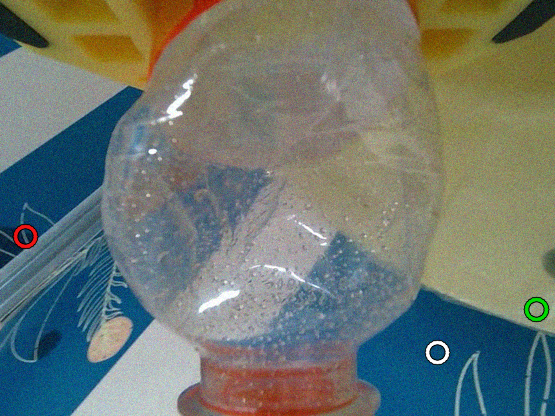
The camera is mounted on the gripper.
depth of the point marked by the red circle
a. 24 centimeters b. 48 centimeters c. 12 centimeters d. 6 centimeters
b
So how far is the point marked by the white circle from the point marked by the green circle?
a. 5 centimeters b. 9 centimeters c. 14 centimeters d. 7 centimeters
d
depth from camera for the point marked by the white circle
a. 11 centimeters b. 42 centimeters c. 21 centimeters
c
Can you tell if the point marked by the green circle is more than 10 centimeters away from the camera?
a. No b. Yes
b
